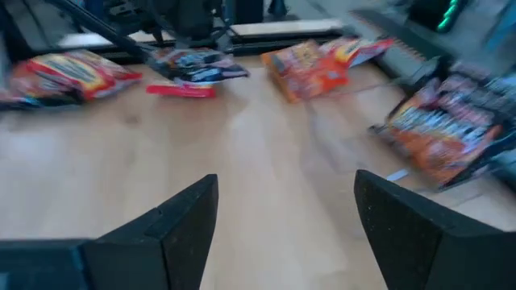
If you slide a sheet of paper down over the printed photo from its top edge, which of the dark Maruchan packet seen at (448, 127) or the black Maruchan packet seen at (199, 65) gets hidden first?
the black Maruchan packet
Which horizontal direction in the camera image points from the dark Maruchan packet seen at (448, 127) toward the black Maruchan packet seen at (199, 65): right or left?
left
When the dark Maruchan packet seen at (448, 127) is pulled away from the black Maruchan packet seen at (199, 65), which side of the dark Maruchan packet seen at (448, 127) goes last, right or left?
left
If y coordinates were measured upward from the bottom edge of the photo, which of the dark Maruchan packet seen at (448, 127) or the black Maruchan packet seen at (199, 65) would have the larger y?
the black Maruchan packet
